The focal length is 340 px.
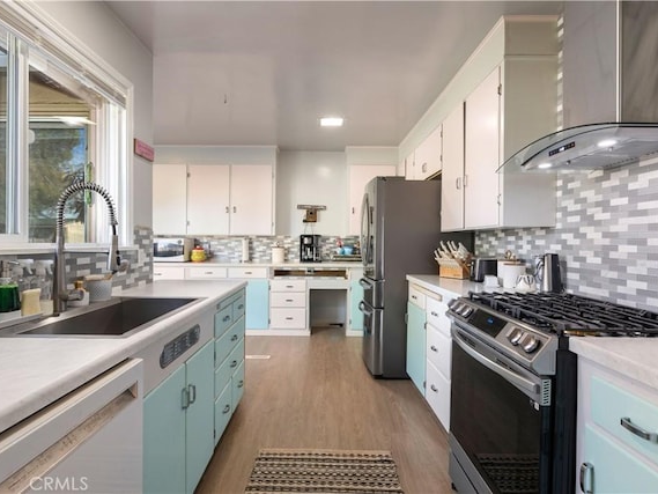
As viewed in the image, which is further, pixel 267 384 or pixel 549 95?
pixel 267 384

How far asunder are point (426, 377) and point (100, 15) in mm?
2951

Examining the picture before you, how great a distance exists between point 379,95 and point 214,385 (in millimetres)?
2603

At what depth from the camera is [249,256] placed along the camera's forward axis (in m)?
4.85

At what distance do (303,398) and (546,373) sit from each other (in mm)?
1919

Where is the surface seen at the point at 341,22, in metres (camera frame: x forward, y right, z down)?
(1.96, 0.07, -1.30)

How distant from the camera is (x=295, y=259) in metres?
4.89

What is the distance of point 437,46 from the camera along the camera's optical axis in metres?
2.22

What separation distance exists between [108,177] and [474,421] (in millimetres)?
2332

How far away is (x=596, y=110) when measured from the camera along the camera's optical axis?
134 cm

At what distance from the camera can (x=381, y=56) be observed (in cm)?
232

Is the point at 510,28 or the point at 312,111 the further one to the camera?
the point at 312,111

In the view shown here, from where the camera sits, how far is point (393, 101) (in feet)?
10.2

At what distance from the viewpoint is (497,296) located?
1640 mm

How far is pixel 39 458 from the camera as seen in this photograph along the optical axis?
1.95 ft

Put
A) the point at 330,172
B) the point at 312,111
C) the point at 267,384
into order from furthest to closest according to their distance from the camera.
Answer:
1. the point at 330,172
2. the point at 312,111
3. the point at 267,384

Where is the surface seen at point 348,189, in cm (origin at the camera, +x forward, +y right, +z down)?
(460, 26, -79)

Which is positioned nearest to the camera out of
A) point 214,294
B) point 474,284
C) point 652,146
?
point 652,146

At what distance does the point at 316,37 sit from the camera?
2.12m

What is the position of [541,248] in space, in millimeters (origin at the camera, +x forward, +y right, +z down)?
(2075, 1270, 6)

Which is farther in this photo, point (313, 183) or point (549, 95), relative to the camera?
point (313, 183)

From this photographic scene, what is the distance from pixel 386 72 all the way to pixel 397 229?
122 cm

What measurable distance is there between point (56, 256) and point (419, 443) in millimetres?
2127
